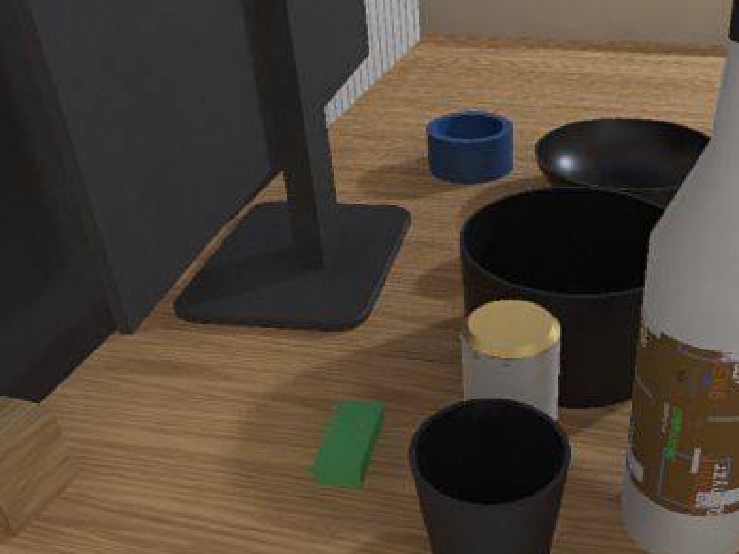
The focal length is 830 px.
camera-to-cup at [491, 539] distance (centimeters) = 37.4
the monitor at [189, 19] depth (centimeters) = 55.1
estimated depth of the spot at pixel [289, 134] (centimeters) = 69.2
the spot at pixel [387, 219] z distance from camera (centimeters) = 82.8
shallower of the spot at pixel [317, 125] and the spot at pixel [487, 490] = spot at pixel [487, 490]
